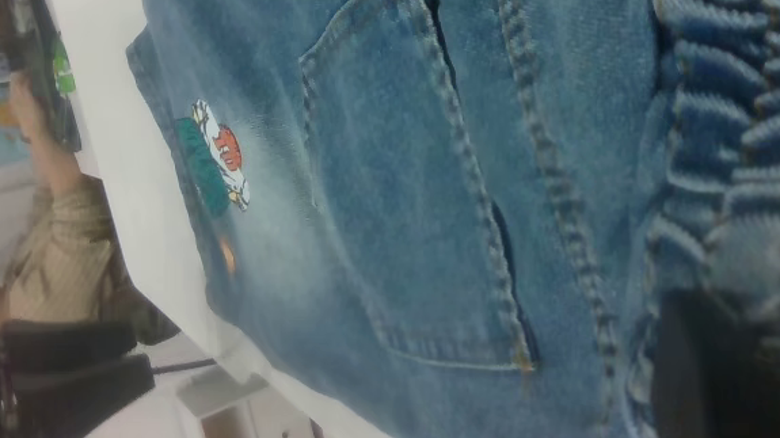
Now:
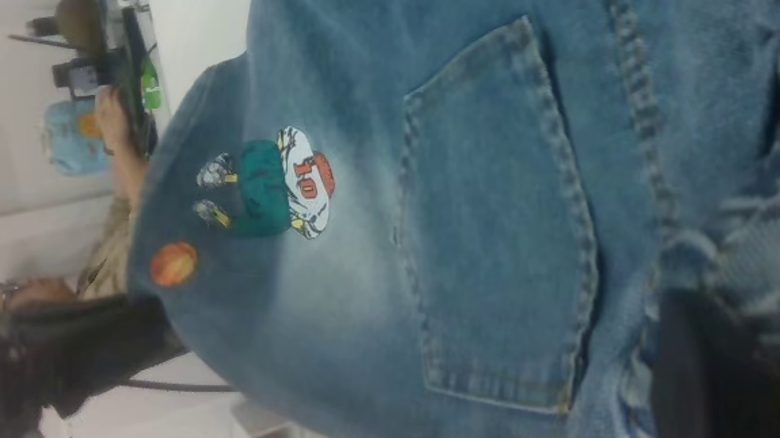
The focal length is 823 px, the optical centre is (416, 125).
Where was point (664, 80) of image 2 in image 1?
[539, 24]
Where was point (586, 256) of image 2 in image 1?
[483, 212]
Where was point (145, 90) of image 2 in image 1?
[58, 73]
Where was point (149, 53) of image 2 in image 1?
[59, 35]
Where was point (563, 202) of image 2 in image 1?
[456, 158]
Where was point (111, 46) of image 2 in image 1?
[21, 30]
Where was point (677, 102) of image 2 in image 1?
[554, 44]
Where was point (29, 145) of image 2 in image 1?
out of view
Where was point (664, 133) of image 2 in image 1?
[542, 80]
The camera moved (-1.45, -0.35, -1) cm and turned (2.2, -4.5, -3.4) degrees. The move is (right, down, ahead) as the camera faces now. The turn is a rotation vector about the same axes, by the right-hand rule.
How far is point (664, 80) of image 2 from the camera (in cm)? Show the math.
In image 1: (539, 24)
Lens distortion: small
Without the rotation = (539, 24) rotated by (-2.2, 4.5, 3.4) degrees = (610, 64)
Parallax in x = 610 - 664 = -54 px
Pixels from centre = 610 - 416 = 194 px
Depth = (focal length * move right - pixels from centre * move ahead) / parallax = (823 * (-1.45) - 194 * (-1)) / (-54) = (-1193.35 - (-194)) / (-54) = -999.35 / (-54) = 18.5 cm
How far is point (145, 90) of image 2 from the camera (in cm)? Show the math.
In image 1: (58, 73)
Lens distortion: small
Without the rotation = (58, 73) rotated by (-2.2, 4.5, 3.4) degrees = (136, 87)
Parallax in x = 136 - 145 = -9 px, too small to triangulate
Depth by eye: about 186.0 cm
